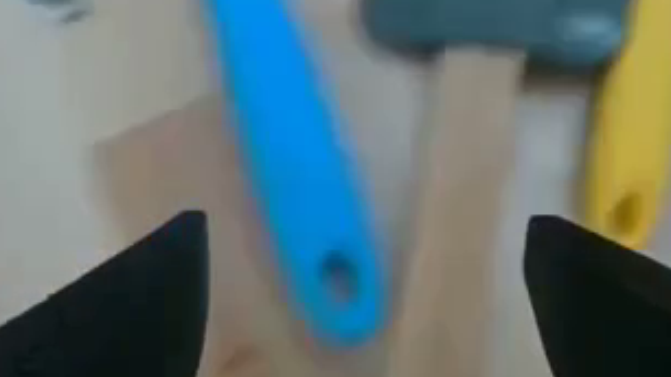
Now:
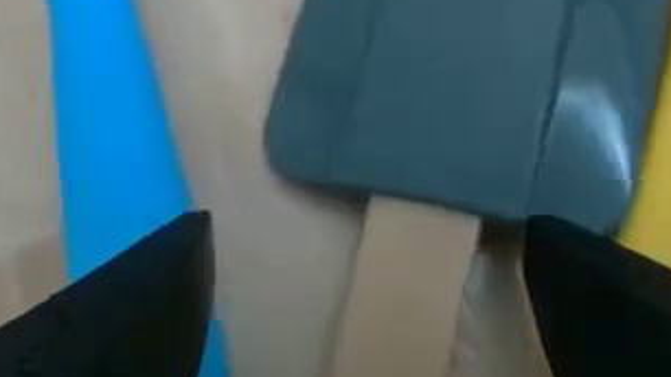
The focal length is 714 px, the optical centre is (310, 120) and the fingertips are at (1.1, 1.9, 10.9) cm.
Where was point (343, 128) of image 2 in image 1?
[419, 3]
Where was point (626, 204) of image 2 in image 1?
[617, 45]
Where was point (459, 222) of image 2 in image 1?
[510, 57]
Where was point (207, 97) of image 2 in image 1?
out of view
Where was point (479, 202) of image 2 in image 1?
[523, 40]
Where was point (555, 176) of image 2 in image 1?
[573, 22]
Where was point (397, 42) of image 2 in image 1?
out of view
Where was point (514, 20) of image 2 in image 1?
out of view
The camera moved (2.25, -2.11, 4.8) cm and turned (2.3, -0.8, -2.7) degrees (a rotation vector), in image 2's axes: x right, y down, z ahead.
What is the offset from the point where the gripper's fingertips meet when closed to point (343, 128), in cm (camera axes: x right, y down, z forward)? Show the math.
Same point in image 1: (419, 3)
Lens distortion: small
Without the rotation = (419, 3) rotated by (-2.3, 0.8, 2.7) degrees = (433, 37)
Disparity in y = 37 - 128 = -91 px
Pixels from centre = 37 - 120 = -83 px
Depth = (focal length * move down - pixels from centre * move ahead) / disparity = (714 * (-2.11) - (-83) * 4.8) / (-91) = (-1506.54 - (-398.4)) / (-91) = -1108.14 / (-91) = 12.2 cm
Right of the camera = (x - centre x) * depth / focal length = (343 - 310) * 12.2 / 714 = 0.6 cm
Down from the camera = (y - centre y) * depth / focal length = (128 - 120) * 12.2 / 714 = 0.1 cm
From the fingertips = (right, down, depth) - fingertips = (0.6, 0.1, 12.2) - (1.1, 1.9, 10.9) = (-0.5, -1.8, 1.3) cm
Would the fingertips close on that exact spot? no
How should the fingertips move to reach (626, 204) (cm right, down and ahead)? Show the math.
Same point in image 1: (617, 45)
Lens distortion: small
Without the rotation = (617, 45) rotated by (-2.3, 0.8, 2.7) degrees = (630, 88)
Disparity in y = 88 - 204 = -116 px
Pixels from centre = 88 - 120 = -32 px
Depth = (focal length * move down - pixels from centre * move ahead) / disparity = (714 * (-2.11) - (-32) * 4.8) / (-116) = (-1506.54 - (-153.6)) / (-116) = -1352.94 / (-116) = 11.7 cm
Right of the camera = (x - centre x) * depth / focal length = (626 - 310) * 11.7 / 714 = 5.2 cm
Down from the camera = (y - centre y) * depth / focal length = (204 - 120) * 11.7 / 714 = 1.4 cm
From the fingertips = (right, down, depth) - fingertips = (5.2, 1.4, 11.7) - (1.1, 1.9, 10.9) = (4.1, -0.5, 0.8) cm
Would the fingertips close on that exact spot? maybe
